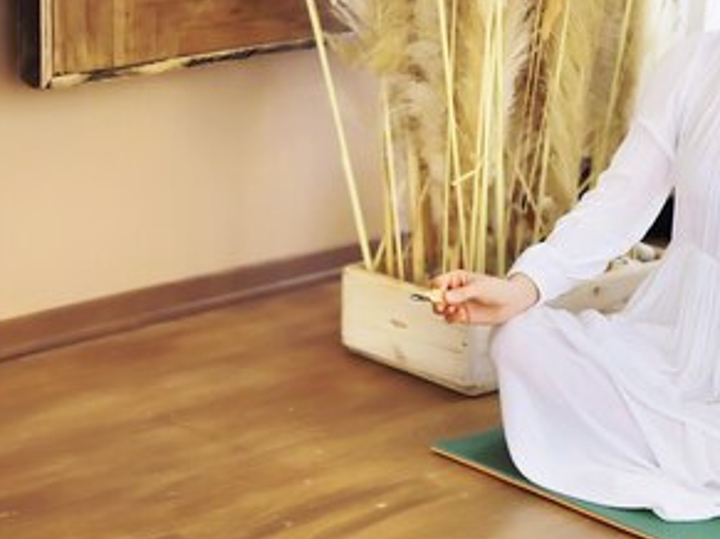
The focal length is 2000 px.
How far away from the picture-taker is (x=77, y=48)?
3.58m

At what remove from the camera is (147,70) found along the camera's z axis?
3.70 m

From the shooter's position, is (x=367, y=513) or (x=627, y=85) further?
(x=627, y=85)

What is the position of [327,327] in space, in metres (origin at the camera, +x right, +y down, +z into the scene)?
(-0.06, 0.11, 3.90)

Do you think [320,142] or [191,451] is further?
[320,142]

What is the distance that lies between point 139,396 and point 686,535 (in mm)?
1043

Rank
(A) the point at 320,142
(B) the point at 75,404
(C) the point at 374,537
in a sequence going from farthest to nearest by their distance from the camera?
(A) the point at 320,142 → (B) the point at 75,404 → (C) the point at 374,537

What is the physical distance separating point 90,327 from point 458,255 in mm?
722

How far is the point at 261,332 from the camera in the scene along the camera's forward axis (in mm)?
3860

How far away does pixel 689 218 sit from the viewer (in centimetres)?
321

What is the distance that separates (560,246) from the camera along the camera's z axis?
10.3 feet

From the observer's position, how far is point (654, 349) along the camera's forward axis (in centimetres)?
320

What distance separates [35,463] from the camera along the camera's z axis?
3.17 m

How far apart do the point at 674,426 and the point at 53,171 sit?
1.30 metres

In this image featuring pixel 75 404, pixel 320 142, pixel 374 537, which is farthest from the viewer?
pixel 320 142

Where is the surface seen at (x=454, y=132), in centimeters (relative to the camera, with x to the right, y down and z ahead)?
(17, -24, 354)

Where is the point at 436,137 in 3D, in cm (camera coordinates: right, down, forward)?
(14, -24, 361)

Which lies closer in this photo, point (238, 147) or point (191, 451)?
point (191, 451)

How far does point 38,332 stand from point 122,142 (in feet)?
1.29

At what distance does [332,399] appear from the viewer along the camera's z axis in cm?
350

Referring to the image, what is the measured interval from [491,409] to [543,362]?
1.34ft

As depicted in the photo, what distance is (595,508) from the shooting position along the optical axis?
3013 millimetres

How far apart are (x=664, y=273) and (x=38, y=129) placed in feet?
3.87
